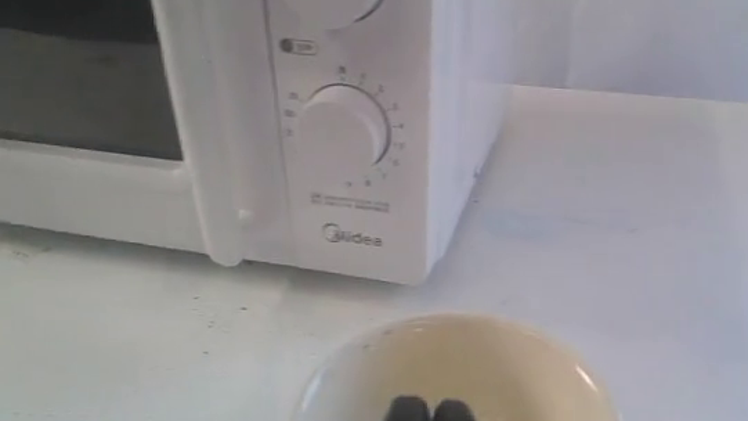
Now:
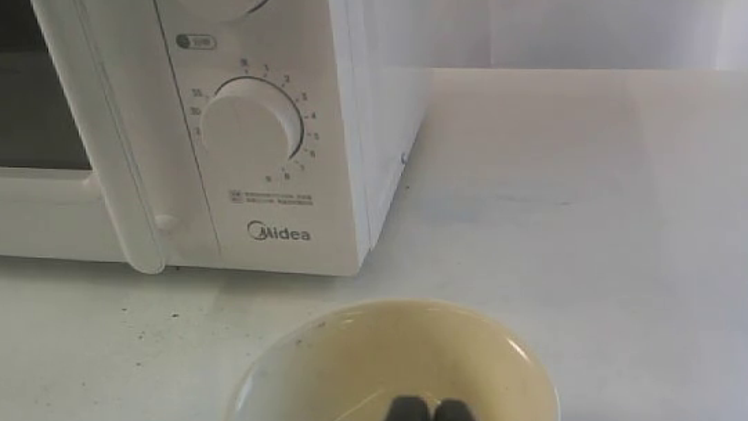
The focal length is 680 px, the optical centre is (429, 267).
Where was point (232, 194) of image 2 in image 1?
[313, 196]
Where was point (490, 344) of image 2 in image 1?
[556, 369]
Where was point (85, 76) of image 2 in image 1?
[189, 72]
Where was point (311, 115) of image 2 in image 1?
[399, 125]
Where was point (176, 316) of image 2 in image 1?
[246, 307]
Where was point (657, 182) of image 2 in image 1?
[734, 219]
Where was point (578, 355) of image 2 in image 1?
[642, 388]
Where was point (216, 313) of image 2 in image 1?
[284, 309]
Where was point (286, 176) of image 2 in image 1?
[367, 183]
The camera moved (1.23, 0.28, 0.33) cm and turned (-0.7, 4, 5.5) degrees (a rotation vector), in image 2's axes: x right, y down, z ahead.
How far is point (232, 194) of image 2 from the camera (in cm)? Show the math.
Same point in image 1: (313, 196)
Lens distortion: small
Corrected for the turn = (313, 196) rotated by (0.7, -4, -5.5) degrees = (257, 200)
Parallax in x = 257 - 232 = 25 px
Pixels from centre = 257 - 429 = -172 px
Depth = (focal length * move right - pixels from centre * move ahead) / parallax = (680 * 1.23 - (-172) * 0.33) / 25 = (836.4 - (-56.76)) / 25 = 893.16 / 25 = 35.7 cm
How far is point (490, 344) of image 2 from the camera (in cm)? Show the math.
Same point in image 1: (556, 369)
Lens distortion: small
Corrected for the turn = (556, 369) rotated by (0.7, -4, -5.5) degrees = (516, 349)
Parallax in x = 516 - 490 = 26 px
Pixels from centre = 516 - 429 = 87 px
Depth = (focal length * move right - pixels from centre * move ahead) / parallax = (680 * 1.23 - 87 * 0.33) / 26 = (836.4 - 28.71) / 26 = 807.69 / 26 = 31.1 cm
